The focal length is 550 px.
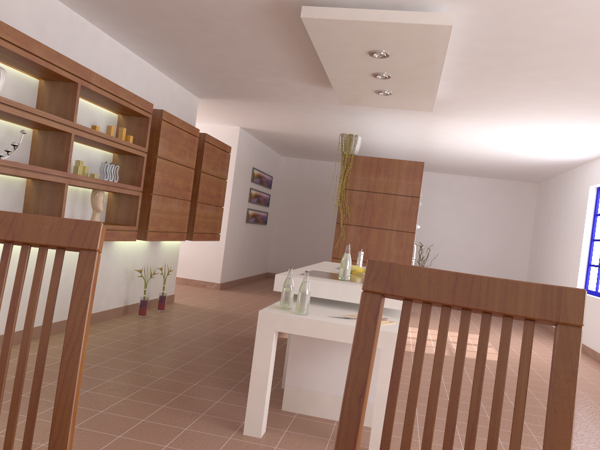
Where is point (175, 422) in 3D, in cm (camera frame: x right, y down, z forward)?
(-66, 104, 286)

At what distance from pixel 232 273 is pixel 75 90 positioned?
5447 mm

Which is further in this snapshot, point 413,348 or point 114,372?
point 413,348

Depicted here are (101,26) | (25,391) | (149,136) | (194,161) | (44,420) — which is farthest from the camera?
(194,161)

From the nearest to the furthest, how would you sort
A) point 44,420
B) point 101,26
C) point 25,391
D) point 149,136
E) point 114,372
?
point 44,420, point 25,391, point 114,372, point 101,26, point 149,136

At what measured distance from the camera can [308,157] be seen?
10.8m

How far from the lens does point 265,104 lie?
21.3 ft

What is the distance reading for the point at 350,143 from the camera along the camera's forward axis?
6206 mm

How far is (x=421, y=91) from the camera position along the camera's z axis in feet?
15.0

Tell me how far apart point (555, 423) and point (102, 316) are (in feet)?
15.9

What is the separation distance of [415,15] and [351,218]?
10.7ft

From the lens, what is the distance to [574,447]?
10.7 ft

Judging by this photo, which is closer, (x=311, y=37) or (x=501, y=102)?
(x=311, y=37)

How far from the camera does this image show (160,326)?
203 inches

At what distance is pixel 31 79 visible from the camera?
12.0 ft

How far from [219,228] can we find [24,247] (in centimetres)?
585

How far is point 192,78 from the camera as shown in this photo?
5.70m

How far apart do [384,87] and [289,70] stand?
0.91m

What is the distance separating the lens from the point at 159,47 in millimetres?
4750

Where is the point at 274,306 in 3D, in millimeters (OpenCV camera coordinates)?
(-140, 453, 3016)

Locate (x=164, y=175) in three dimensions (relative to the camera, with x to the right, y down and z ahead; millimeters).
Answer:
(-1273, -463, 5133)

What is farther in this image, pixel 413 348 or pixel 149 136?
pixel 413 348

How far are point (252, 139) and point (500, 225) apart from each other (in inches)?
198
